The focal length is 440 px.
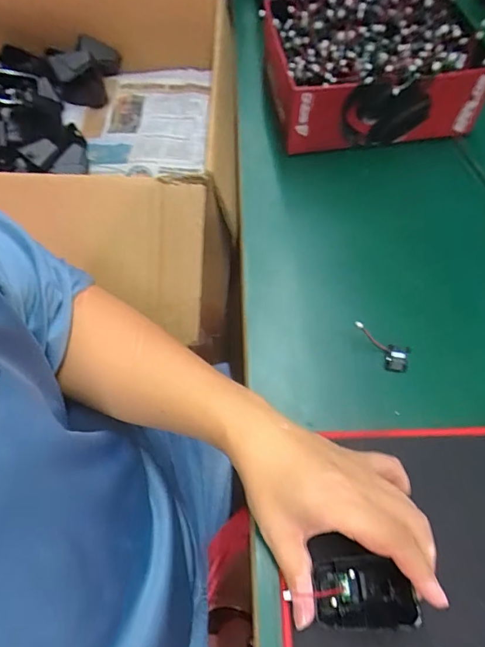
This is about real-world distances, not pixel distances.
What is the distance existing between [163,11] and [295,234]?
1.189 ft

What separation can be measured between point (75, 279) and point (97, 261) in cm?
9.7

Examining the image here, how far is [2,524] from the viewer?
215mm

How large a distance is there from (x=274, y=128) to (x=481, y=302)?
1.068ft

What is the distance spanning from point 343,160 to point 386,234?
4.91 inches

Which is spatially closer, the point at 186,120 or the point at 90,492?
the point at 90,492

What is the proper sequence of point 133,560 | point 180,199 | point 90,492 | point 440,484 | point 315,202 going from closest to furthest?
point 90,492
point 133,560
point 440,484
point 180,199
point 315,202

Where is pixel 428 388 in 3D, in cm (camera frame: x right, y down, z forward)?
(17.5, 6.1, 41.0)

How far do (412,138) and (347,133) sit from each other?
8.5 cm

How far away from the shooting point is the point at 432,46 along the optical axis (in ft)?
1.650

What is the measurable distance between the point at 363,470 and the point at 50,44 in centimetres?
72.5

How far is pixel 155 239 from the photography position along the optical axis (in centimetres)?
46.9

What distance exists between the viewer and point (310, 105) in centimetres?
47.0

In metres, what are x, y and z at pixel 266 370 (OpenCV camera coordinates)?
(0.024, 0.047, 0.438)

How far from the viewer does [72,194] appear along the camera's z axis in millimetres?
450

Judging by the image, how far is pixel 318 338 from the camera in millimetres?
444

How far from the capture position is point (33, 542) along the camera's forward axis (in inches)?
9.19

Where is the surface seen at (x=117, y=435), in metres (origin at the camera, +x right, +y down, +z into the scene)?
(-0.114, 0.102, 0.404)

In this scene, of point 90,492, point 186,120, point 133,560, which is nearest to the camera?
point 90,492

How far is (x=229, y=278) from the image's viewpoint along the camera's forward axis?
0.586m

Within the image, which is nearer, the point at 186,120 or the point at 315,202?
the point at 315,202

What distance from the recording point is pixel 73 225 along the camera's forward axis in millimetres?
462

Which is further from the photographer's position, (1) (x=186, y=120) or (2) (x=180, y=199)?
(1) (x=186, y=120)
